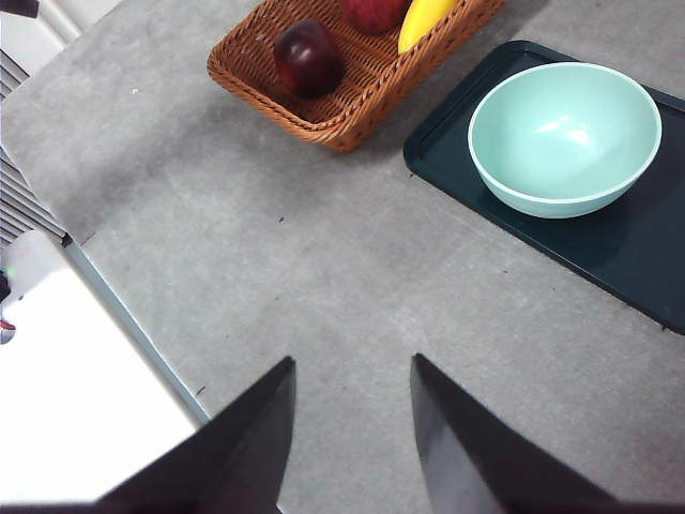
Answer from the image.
Prompt: From the tips of the fingers, how far forward along the approach axis is the yellow banana seen at (414, 24)? (in mm)
Response: 368 millimeters.

Prompt: What side-to-side motion aligns the claw with the bowl seen at (564, 134)? (in mm)
Response: Right 167 millimeters.

Prompt: Would the gripper have to move left or right to meet the basket seen at (336, 120)?
Response: Left.

Prompt: Teleop check — nudging the hand 480 millimeters forward, would it still be short of the basket seen at (336, 120)? Write 1 for yes and 0 for no.
Response: 0

Prompt: Compute the x-y correction (end-effector frame, no approach) needed to point the gripper at the yellow banana seen at (414, 24). (in mm)
Response: Right 56 millimeters, up 108 millimeters.

